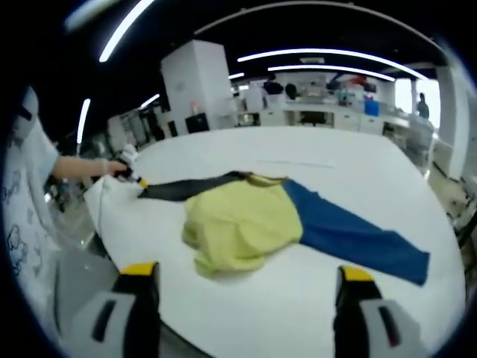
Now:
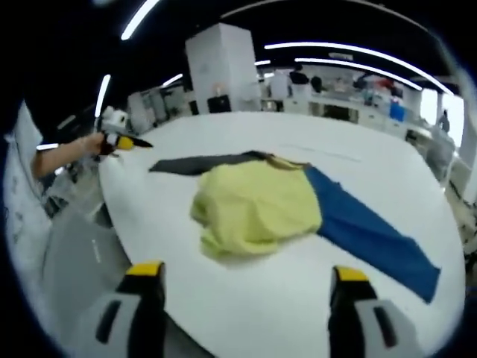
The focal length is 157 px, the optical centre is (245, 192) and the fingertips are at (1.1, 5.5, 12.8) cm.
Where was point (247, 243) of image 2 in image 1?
[236, 260]
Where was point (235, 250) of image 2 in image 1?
[226, 269]
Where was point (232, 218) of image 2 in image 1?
[219, 239]
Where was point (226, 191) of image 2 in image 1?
[212, 215]
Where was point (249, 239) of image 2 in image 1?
[237, 257]
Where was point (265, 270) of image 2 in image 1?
[255, 282]
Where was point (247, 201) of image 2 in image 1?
[232, 223]
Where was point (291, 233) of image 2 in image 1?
[275, 247]
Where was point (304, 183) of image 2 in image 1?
[283, 198]
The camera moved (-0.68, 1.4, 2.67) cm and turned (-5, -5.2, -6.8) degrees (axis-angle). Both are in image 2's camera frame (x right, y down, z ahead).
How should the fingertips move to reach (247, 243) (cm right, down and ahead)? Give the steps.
Match in image 1: (236, 260)
Lens distortion: small
Without the rotation = (236, 260) rotated by (5, 5.2, 6.8) degrees = (243, 243)
Shift in x = 243 - 247 = -4 px, too small to triangulate
Estimated depth ≈ 22.3 cm
Right of the camera ≈ 0.4 cm
Down from the camera ≈ 7.4 cm
From the fingertips = (right, down, depth) - fingertips = (0.4, 7.4, 22.3) - (1.1, 5.5, 12.8) = (-0.7, 1.9, 9.5) cm
Is that point where the fingertips would close? no
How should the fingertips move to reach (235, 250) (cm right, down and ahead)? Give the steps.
Match in image 1: (226, 269)
Lens distortion: small
Without the rotation = (226, 269) rotated by (5, 5.2, 6.8) degrees = (233, 250)
Shift in x = 233 - 235 = -2 px, too small to triangulate
Estimated depth ≈ 21.1 cm
Right of the camera ≈ -1.4 cm
Down from the camera ≈ 8.2 cm
From the fingertips = (right, down, depth) - fingertips = (-1.4, 8.2, 21.1) - (1.1, 5.5, 12.8) = (-2.5, 2.7, 8.3) cm
Is that point where the fingertips would close? no
